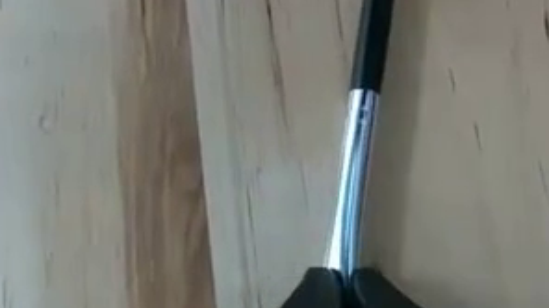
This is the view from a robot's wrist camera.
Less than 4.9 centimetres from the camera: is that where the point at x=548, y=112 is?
No.
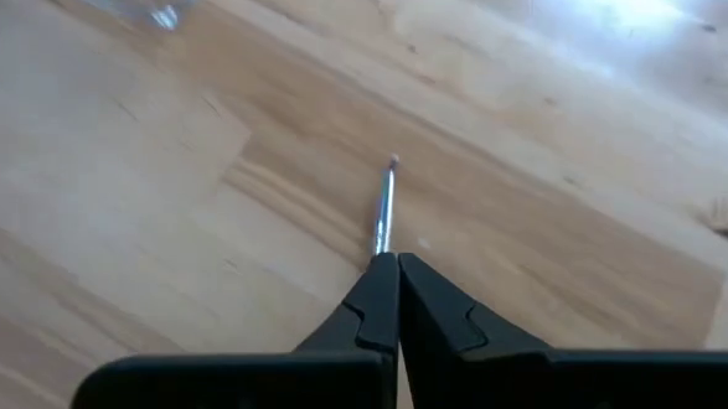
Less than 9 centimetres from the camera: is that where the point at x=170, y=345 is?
No.
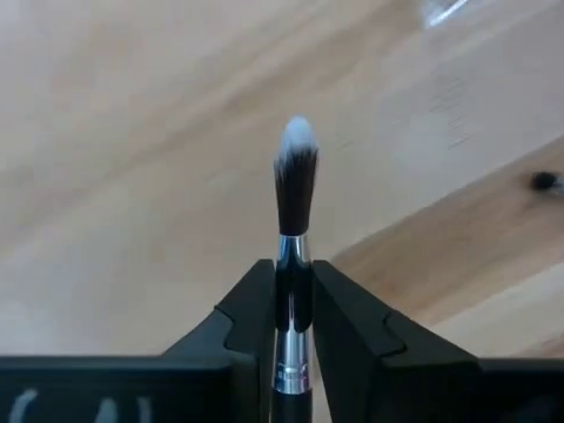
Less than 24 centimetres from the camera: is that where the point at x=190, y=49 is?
Yes.
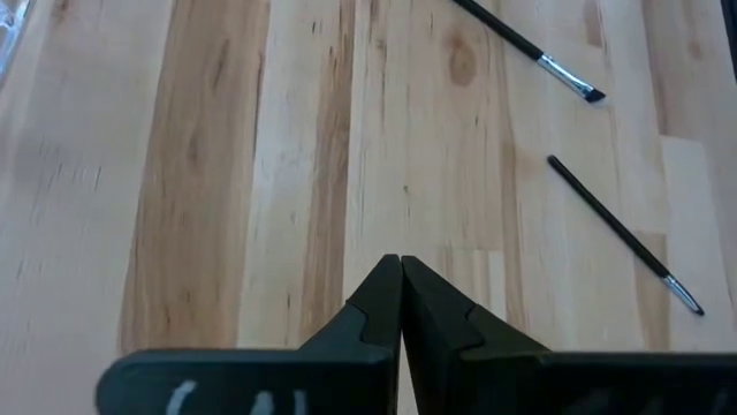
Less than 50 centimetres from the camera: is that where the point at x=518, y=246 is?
Yes.
